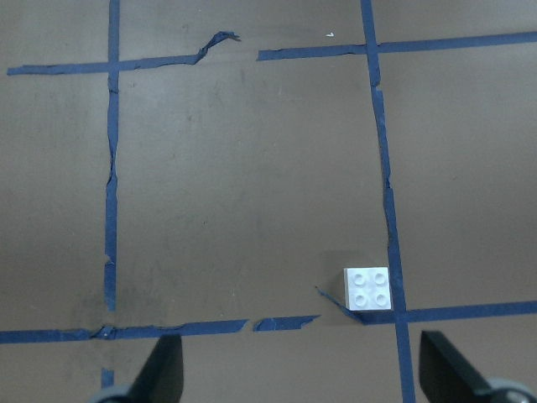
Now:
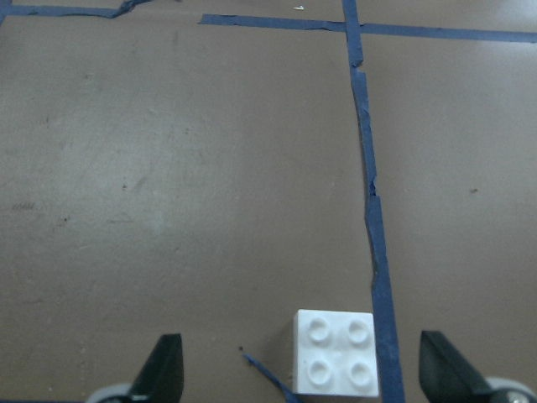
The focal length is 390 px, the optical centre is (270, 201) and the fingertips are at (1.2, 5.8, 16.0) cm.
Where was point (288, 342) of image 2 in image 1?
[341, 282]
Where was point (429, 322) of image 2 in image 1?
[421, 266]
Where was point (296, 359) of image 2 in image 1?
[347, 293]
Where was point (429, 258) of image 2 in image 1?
[423, 227]
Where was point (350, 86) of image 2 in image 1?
[371, 103]
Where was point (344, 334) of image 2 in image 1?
[372, 280]
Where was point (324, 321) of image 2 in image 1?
[361, 274]
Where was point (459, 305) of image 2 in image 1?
[441, 255]
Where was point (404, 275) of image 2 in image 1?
[407, 239]
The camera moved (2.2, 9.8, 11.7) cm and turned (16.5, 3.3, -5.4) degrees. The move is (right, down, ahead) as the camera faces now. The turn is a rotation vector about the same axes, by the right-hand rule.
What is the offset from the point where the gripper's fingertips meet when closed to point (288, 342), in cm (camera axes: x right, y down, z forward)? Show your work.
Same point in image 1: (341, 282)
Lens distortion: small
With the camera's turn undone = (341, 282) rotated by (-16.5, -3.3, 5.4) degrees = (310, 415)
Disparity in y = 415 − 342 = 73 px
Pixels from centre = 415 − 201 = 214 px
Depth = (focal length × move down − pixels from centre × move ahead) / disparity = (390 × 9.8 − 214 × 11.7) / 73 = (3822 − 2503.8) / 73 = 1318.2 / 73 = 18.1 cm
Right of the camera = (x − centre x) × depth / focal length = (288 − 270) × 18.1 / 390 = 0.8 cm
Down from the camera = (y − centre y) × depth / focal length = (342 − 201) × 18.1 / 390 = 6.5 cm
Offset = (right, down, depth) − fingertips = (0.8, 6.5, 18.1) − (1.2, 5.8, 16.0) = (-0.4, 0.7, 2.1) cm
Is that point where the fingertips would close? no
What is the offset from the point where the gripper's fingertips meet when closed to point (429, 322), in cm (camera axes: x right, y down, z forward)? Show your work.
Same point in image 1: (421, 266)
Lens distortion: small
With the camera's turn undone = (421, 266) rotated by (-16.5, -3.3, 5.4) degrees = (397, 403)
Disparity in y = 403 − 322 = 81 px
Pixels from centre = 403 − 201 = 202 px
Depth = (focal length × move down − pixels from centre × move ahead) / disparity = (390 × 9.8 − 202 × 11.7) / 81 = (3822 − 2363.4) / 81 = 1458.6 / 81 = 18.0 cm
Right of the camera = (x − centre x) × depth / focal length = (429 − 270) × 18.0 / 390 = 7.3 cm
Down from the camera = (y − centre y) × depth / focal length = (322 − 201) × 18.0 / 390 = 5.6 cm
Offset = (right, down, depth) − fingertips = (7.3, 5.6, 18.0) − (1.2, 5.8, 16.0) = (6.1, -0.2, 2.0) cm
Is that point where the fingertips would close? no
